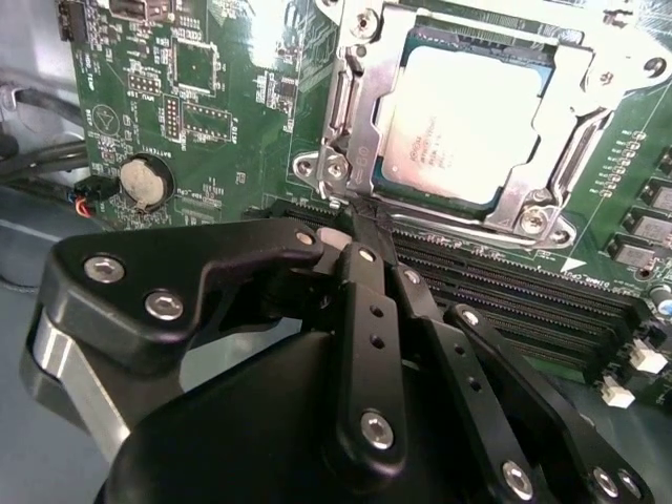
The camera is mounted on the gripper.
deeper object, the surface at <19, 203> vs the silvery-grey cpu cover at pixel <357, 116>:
the surface at <19, 203>
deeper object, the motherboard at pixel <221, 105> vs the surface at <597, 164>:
the motherboard at pixel <221, 105>
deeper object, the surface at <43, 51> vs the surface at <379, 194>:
the surface at <43, 51>
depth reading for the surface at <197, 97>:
151 mm
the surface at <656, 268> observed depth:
142 mm
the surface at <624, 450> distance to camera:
153 mm
